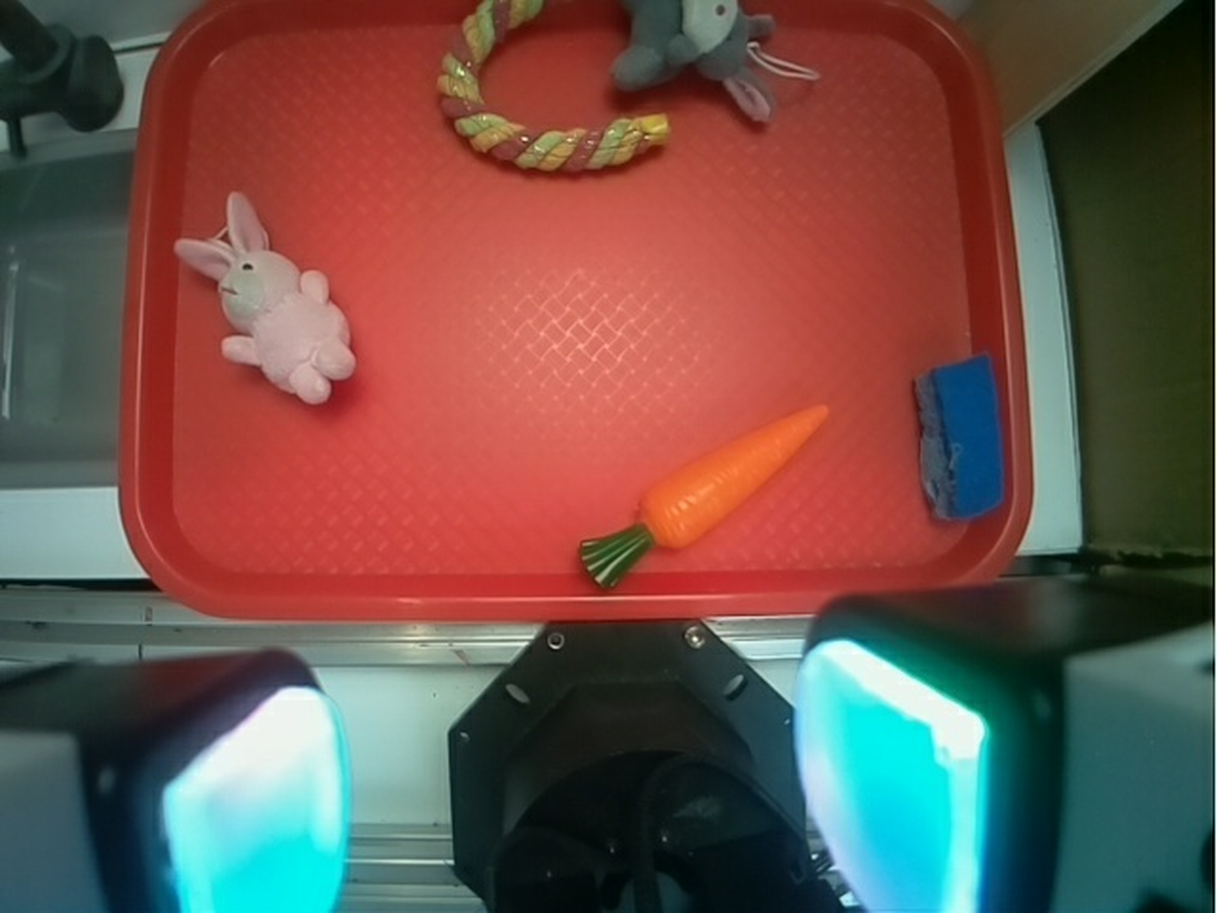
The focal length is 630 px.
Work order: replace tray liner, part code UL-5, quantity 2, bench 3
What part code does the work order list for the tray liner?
The part code listed is UL-5.

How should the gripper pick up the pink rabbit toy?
Close gently around its soft body and avoid pulling it by the ears.

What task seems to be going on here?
Probably picking items from a tray.

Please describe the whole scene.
A red tray with a textured surface holds a few small items, including soft toys, a carrot, a twisted striped piece and a blue block with a grey side. Two dark gripper fingers with brightly lit faces show at the bottom, with black equipment between them. Metal rails and white surfaces can be seen around the tray.

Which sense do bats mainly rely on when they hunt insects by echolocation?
They mainly rely on hearing, listening for the echoes of their own calls.

Planning a pinch grasp on the blue sponge at column 963, row 436: how wide is it (mm)?
33 millimetres

